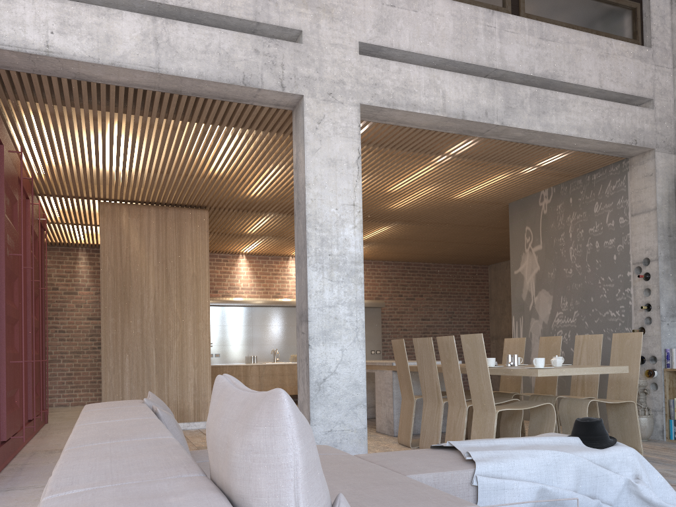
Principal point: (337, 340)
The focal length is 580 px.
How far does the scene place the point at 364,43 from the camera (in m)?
5.19

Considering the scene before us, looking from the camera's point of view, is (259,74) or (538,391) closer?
(259,74)

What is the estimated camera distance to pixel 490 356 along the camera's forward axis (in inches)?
592

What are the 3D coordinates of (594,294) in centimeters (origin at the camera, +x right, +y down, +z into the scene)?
(323, -58, 728)

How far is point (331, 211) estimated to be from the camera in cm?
501

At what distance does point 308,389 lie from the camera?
16.1 ft

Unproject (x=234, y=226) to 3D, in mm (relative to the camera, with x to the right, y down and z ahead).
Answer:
(-1786, -1957, 9942)

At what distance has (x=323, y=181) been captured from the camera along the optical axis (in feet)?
16.4

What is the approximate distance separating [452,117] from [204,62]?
2315 millimetres

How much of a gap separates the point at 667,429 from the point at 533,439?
389 cm

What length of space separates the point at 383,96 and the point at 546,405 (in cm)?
313

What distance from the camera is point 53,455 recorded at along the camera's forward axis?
5.64 m

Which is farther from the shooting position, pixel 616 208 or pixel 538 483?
pixel 616 208

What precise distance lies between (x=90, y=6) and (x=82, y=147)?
6.50ft

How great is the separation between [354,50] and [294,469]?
5.04 metres

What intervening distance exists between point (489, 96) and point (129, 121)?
136 inches

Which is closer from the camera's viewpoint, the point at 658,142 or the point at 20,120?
the point at 20,120

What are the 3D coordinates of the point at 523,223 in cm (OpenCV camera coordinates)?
(273, -172, 849)

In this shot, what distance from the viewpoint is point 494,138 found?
604 cm

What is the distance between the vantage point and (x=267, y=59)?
4832 mm

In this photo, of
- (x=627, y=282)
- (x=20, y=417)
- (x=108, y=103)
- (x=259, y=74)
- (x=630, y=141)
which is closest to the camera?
(x=259, y=74)

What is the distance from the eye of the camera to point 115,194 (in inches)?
308

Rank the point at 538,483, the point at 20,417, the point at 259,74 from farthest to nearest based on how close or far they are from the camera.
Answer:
1. the point at 20,417
2. the point at 259,74
3. the point at 538,483
